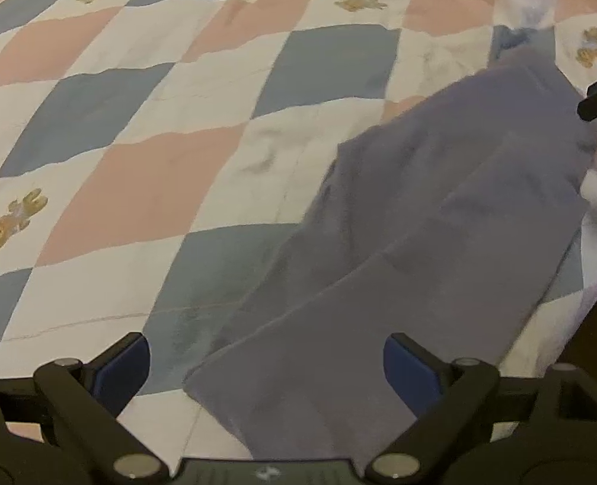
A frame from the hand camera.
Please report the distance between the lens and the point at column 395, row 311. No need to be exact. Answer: 32 cm.
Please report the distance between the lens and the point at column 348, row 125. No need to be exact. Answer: 41 cm.
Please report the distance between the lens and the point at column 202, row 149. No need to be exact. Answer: 40 cm.
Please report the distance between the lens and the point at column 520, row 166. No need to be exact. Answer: 36 cm.
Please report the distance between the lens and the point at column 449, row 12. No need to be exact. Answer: 52 cm.
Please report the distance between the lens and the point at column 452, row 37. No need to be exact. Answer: 50 cm.
